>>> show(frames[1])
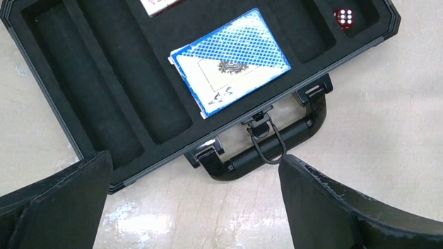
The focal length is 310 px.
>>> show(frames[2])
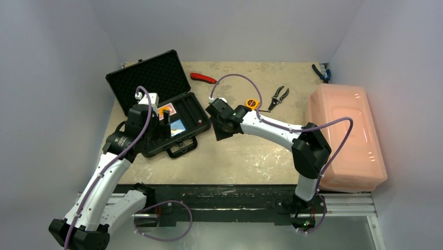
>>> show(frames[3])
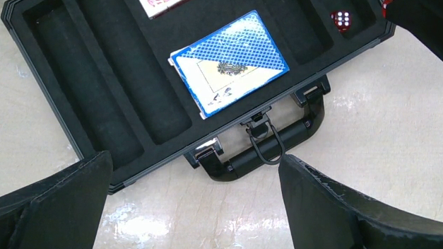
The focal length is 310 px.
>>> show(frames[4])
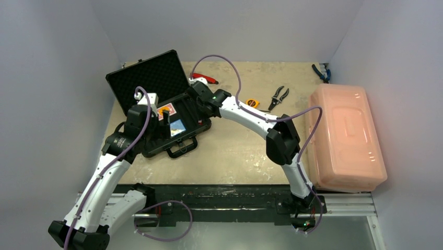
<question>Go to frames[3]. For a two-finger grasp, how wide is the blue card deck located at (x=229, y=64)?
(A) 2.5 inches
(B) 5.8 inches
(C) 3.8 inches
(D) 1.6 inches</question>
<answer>A</answer>
